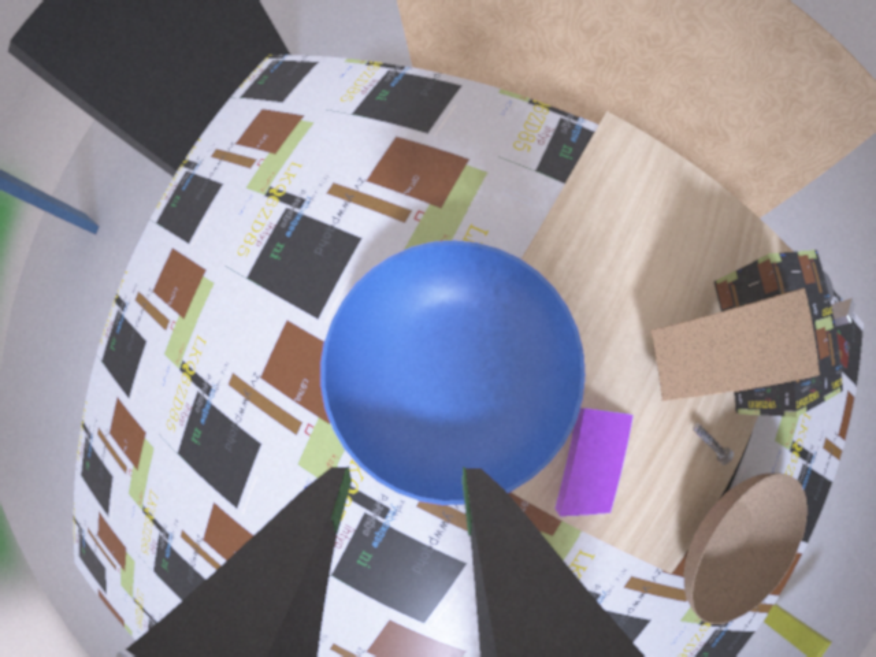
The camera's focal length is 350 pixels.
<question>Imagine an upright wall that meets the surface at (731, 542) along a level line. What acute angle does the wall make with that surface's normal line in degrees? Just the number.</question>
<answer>0</answer>
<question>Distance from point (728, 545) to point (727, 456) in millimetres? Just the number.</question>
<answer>102</answer>
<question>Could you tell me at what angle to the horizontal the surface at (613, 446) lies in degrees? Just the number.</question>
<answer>20</answer>
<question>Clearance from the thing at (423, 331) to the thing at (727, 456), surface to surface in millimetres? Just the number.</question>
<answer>124</answer>
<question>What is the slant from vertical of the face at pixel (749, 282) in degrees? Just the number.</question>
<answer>0</answer>
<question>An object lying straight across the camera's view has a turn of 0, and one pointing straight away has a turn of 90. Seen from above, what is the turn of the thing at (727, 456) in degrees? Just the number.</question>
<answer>40</answer>
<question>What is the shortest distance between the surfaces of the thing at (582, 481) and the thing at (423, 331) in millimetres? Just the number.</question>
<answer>22</answer>
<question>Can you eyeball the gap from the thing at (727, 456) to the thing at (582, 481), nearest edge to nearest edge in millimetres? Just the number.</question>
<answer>58</answer>
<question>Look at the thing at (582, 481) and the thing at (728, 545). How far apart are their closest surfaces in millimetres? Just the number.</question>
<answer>79</answer>
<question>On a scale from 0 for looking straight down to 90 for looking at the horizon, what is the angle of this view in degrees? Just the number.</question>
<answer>11</answer>
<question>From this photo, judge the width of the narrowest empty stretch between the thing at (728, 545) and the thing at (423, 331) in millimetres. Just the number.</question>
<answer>149</answer>
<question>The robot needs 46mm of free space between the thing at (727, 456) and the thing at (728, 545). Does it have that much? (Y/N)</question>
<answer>N.</answer>
